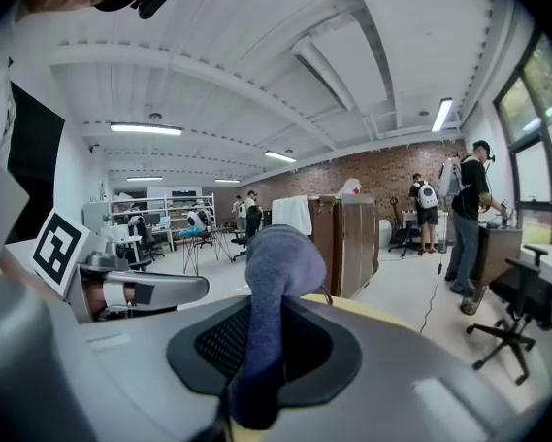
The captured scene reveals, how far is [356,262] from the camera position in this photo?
114.1cm

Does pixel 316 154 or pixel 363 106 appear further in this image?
pixel 316 154

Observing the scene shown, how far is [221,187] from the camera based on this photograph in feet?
17.869

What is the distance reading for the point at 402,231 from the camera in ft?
8.011

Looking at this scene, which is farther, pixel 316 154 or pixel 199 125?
pixel 316 154

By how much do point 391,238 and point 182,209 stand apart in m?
6.161

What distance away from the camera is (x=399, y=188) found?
290.8cm

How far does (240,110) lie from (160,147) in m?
2.283

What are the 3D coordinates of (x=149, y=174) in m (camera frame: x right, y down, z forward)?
(-4.187, -1.584, 3.798)

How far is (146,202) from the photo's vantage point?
158.38 inches

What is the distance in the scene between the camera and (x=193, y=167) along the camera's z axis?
4.370 meters

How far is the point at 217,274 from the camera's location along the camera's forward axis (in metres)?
2.298

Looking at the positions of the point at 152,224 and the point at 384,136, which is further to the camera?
the point at 152,224

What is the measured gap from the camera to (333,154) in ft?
13.257

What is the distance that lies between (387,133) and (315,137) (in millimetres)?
1771

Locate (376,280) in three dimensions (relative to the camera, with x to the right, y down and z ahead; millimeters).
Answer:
(1322, 764, 1618)

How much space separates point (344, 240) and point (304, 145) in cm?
371.2

